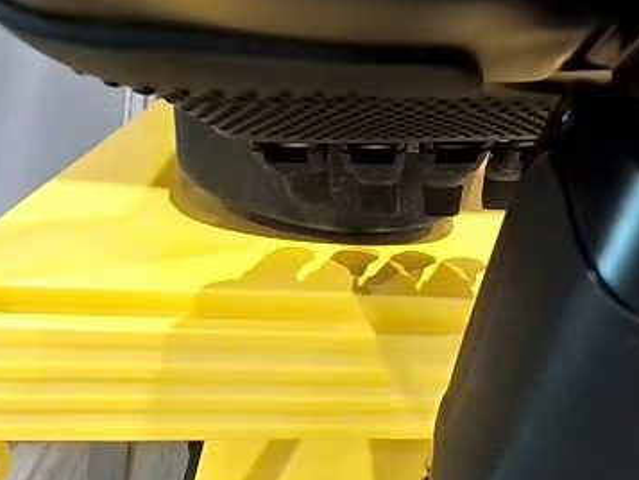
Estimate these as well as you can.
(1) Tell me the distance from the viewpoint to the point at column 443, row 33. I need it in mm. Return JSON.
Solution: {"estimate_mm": 56}
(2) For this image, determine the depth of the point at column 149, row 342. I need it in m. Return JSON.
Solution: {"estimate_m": 0.191}
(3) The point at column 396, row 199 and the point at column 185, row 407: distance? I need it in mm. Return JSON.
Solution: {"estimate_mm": 126}
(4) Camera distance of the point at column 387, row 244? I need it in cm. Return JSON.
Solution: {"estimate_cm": 22.3}
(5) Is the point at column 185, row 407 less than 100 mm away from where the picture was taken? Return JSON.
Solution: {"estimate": false}
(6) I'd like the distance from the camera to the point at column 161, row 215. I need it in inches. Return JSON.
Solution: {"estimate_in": 10.1}
